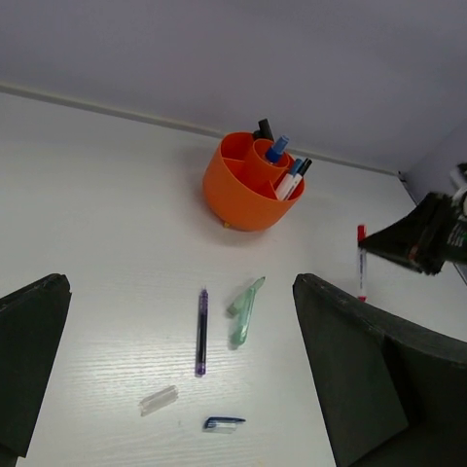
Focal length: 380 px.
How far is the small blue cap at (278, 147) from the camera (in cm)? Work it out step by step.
Actual span ≈ 3.9 cm
Edge pixels: (269, 159), (287, 138)
Span in the image = √((287 - 269)² + (159 - 138)²) = 28 px
Distance from the camera = focal length · actual span / span in the image = 380 · 3.9 / 28 = 52.9 cm
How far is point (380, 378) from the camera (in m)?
0.083
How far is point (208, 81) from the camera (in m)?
0.691
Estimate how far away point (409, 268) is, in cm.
52.7
